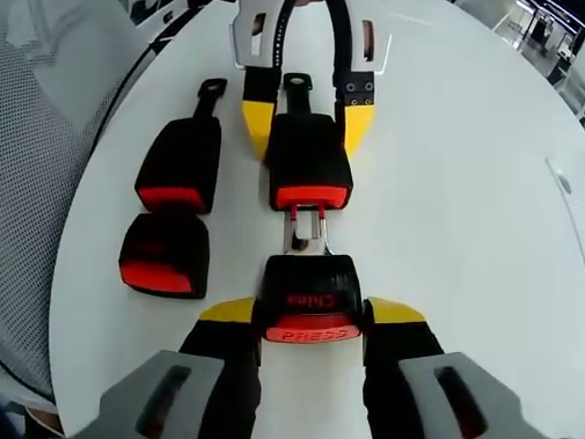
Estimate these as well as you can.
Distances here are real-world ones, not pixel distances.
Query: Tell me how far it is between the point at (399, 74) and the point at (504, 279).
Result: 26.3 cm
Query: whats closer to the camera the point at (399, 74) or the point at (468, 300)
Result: The point at (468, 300)
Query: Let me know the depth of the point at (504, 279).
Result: 13.9 cm
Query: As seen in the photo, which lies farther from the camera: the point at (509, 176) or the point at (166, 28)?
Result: The point at (166, 28)
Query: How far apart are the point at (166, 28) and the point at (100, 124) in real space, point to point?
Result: 59.8 cm
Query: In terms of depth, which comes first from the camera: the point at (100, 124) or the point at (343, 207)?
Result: The point at (343, 207)
